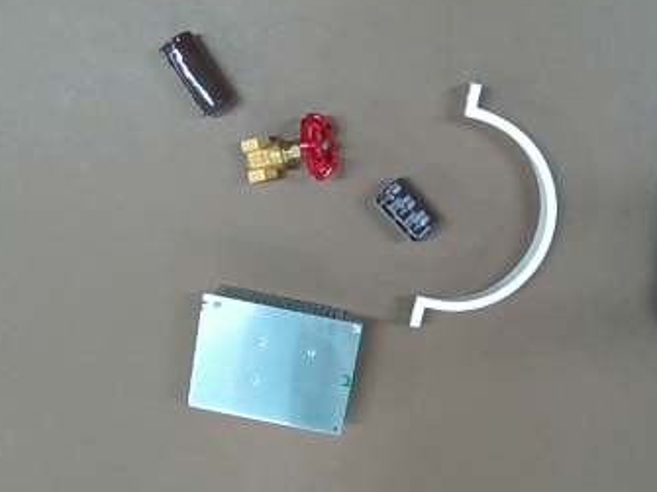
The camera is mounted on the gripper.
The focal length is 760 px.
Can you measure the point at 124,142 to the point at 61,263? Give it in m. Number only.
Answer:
0.119
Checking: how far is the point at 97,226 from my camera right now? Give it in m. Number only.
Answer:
0.641
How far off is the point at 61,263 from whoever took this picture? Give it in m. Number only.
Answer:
0.649
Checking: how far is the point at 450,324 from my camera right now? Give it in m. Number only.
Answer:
0.635
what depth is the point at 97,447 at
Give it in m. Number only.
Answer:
0.676
